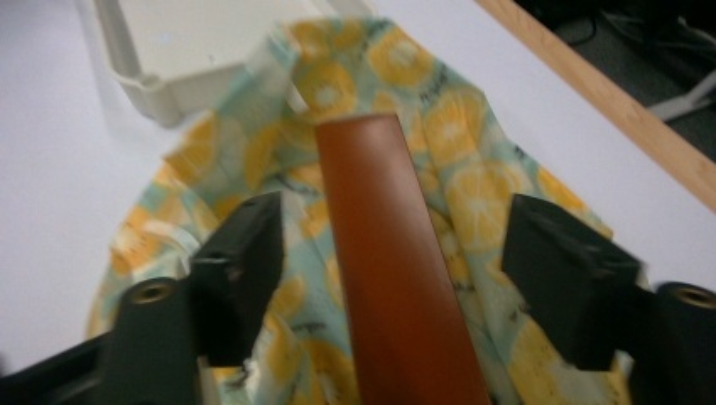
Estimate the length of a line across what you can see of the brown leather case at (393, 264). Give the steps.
Physical size ≈ 4.6 cm
Opposite edges: (341, 274), (441, 256)
Size in pixels = √((441 - 341)² + (274 - 256)²) = 102 px
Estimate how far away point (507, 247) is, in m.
0.096
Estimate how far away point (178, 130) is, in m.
0.265
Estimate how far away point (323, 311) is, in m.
0.206
